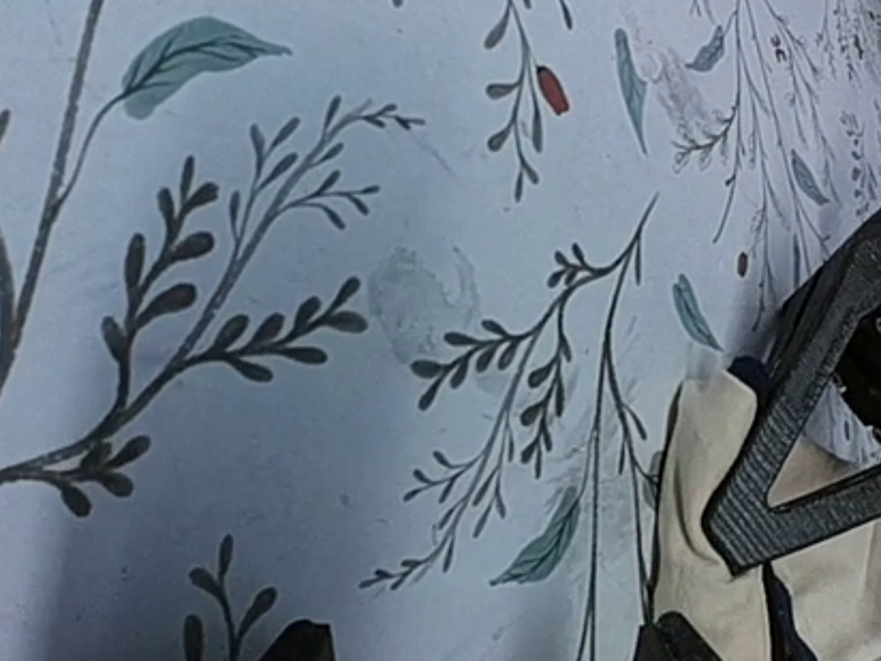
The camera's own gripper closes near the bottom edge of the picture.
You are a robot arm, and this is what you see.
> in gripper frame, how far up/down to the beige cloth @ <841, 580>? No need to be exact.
down 8cm
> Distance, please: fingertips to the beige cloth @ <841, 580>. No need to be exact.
15cm
